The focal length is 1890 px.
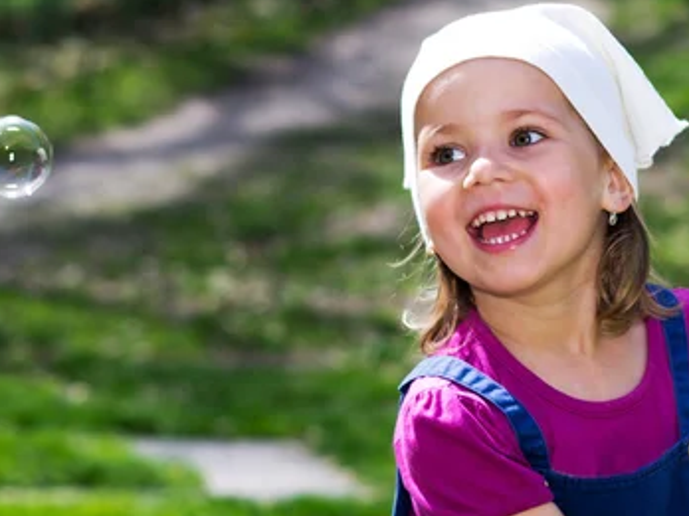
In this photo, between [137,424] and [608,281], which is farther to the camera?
[137,424]

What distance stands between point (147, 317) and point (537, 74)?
7458 millimetres

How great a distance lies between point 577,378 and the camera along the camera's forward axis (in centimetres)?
259

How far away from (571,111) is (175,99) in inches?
472

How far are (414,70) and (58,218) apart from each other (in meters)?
9.42

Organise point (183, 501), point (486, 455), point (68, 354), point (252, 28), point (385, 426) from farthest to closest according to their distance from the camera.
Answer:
point (252, 28)
point (68, 354)
point (385, 426)
point (183, 501)
point (486, 455)

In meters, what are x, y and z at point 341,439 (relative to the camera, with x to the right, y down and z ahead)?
(-0.01, 0.70, 7.33)

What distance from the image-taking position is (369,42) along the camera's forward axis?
15.4 meters

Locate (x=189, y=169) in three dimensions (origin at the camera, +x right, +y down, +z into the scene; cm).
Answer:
(-104, -60, 1268)

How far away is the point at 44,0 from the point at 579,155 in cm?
1354

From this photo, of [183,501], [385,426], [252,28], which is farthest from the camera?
[252,28]

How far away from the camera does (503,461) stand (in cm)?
240

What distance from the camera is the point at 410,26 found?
15662 mm

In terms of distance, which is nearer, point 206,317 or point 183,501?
point 183,501

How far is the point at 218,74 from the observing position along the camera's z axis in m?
14.9

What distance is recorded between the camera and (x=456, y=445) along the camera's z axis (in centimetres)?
242

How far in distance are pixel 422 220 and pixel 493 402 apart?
0.30 meters

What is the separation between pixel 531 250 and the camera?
8.38 feet

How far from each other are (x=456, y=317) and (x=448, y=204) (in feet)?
0.73

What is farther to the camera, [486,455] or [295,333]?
[295,333]

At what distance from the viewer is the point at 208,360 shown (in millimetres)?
9175

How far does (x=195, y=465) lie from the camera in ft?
22.7

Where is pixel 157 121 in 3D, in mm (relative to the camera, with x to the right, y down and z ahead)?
(-1383, -1011, 14005)
